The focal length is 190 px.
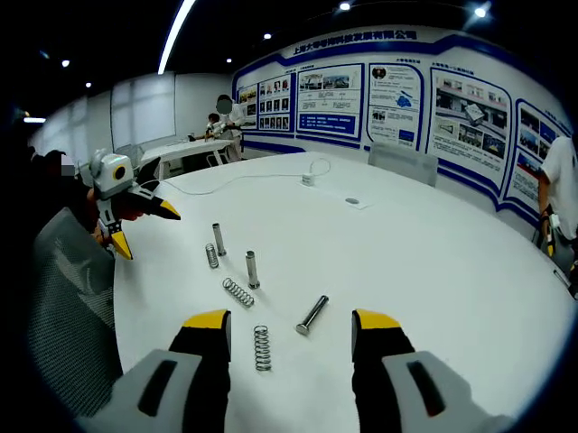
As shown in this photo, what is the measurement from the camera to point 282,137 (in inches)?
126.30

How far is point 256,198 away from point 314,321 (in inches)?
15.31

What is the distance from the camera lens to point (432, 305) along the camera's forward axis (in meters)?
0.21

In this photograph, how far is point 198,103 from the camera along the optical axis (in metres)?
3.55

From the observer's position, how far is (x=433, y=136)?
4.646ft

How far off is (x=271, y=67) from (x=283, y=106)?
0.99 meters

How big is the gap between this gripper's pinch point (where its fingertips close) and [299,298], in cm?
11.8

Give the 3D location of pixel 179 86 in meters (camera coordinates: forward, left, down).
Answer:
(3.027, 2.683, -3.258)

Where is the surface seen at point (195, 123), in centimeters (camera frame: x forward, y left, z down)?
(374.6, 236.5, -244.8)

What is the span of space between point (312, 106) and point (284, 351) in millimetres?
2998

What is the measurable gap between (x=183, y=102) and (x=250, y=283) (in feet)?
16.27

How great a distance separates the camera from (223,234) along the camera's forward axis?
0.36 meters

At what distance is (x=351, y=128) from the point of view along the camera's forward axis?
2155 mm

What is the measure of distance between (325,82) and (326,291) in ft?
9.29

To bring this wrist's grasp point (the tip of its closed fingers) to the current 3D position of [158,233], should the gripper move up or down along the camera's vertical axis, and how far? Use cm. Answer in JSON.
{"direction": "up", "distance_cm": 4.0}

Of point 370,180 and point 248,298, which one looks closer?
point 248,298

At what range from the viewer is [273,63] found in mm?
2667

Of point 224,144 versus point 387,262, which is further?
point 224,144

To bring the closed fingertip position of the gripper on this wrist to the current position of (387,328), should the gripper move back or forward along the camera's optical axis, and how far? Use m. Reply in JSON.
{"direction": "back", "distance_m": 0.047}

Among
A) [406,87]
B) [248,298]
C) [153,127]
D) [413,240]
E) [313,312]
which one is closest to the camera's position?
[313,312]

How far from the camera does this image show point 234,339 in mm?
178

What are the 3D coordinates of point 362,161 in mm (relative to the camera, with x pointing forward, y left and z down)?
(2249, -902, -791)

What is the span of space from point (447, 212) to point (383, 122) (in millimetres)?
1797

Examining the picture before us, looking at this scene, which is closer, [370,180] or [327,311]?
[327,311]

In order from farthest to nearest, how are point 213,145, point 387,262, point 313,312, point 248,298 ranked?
point 213,145, point 387,262, point 248,298, point 313,312

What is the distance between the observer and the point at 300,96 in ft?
8.37

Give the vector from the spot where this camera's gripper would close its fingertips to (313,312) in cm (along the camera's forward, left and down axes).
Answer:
(7.9, -2.1, 4.3)
